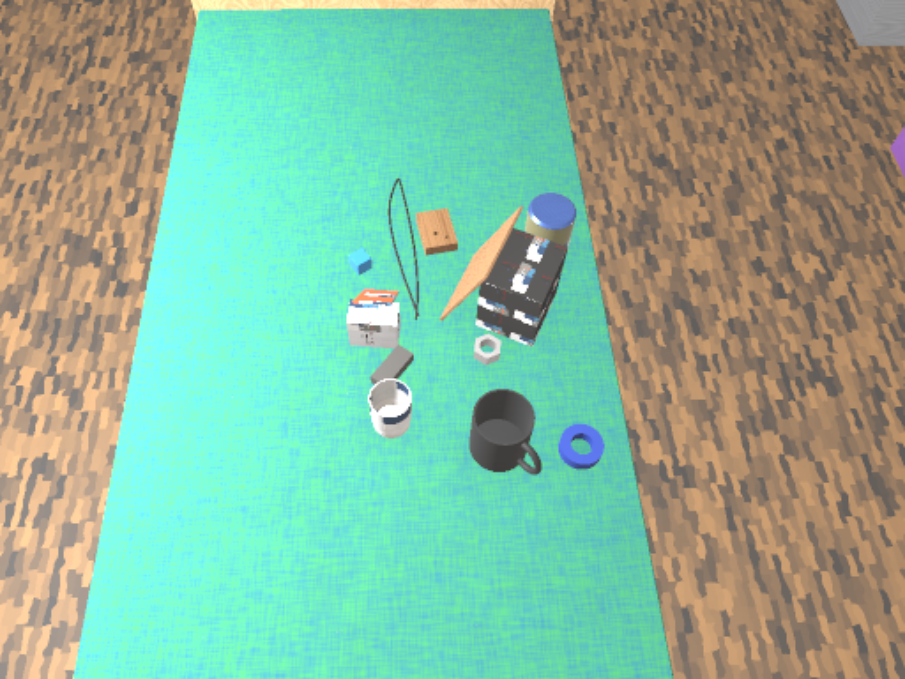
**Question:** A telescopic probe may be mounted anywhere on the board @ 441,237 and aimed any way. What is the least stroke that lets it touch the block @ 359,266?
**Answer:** 90 mm

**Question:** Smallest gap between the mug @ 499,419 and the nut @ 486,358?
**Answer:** 89 mm

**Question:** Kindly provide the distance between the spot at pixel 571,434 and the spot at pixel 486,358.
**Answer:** 168 mm

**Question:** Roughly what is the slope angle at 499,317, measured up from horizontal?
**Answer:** 90 deg

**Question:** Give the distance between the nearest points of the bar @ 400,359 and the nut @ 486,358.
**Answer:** 91 mm

